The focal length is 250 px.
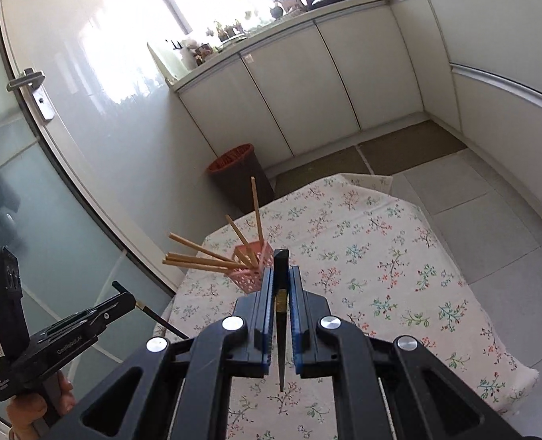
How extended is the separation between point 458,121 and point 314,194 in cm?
77.5

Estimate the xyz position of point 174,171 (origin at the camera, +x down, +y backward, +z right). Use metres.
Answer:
(-0.206, -0.990, -0.415)

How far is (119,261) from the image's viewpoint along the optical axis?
51.2 centimetres

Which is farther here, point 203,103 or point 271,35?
point 203,103

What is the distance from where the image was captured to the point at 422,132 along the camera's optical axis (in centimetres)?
106.0

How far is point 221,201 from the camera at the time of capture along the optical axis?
1270 mm

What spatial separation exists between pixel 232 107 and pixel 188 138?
281 millimetres

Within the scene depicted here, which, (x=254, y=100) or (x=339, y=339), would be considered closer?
(x=339, y=339)

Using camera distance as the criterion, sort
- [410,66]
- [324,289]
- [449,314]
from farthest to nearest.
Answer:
1. [410,66]
2. [324,289]
3. [449,314]

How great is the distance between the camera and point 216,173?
1.128 metres

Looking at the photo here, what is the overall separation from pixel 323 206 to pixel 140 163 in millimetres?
678

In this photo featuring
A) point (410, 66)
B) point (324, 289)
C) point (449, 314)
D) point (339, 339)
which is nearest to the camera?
point (339, 339)

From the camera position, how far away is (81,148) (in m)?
0.566

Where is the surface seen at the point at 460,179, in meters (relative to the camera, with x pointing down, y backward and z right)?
(-0.154, -0.731, 0.722)

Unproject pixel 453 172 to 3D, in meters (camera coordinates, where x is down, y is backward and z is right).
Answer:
(-0.188, -0.774, 0.727)

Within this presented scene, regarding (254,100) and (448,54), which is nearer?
(448,54)

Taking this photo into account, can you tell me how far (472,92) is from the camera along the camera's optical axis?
55.4cm

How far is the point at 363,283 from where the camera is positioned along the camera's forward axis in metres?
0.387

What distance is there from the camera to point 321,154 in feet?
4.393

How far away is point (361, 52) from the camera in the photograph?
930 millimetres

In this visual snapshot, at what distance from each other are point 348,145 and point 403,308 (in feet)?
3.738

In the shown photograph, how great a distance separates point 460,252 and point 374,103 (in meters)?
0.886

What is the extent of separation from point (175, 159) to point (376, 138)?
1055mm
